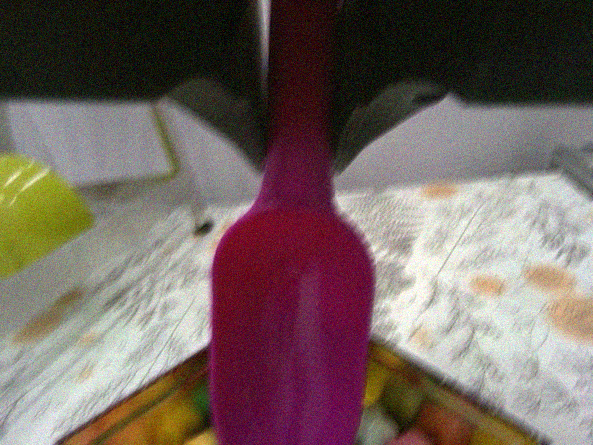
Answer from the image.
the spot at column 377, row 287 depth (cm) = 27
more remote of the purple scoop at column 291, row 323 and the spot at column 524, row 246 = spot at column 524, row 246
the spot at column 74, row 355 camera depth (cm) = 27
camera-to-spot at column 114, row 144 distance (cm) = 57
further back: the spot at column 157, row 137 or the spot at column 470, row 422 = spot at column 157, row 137
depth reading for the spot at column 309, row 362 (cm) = 10
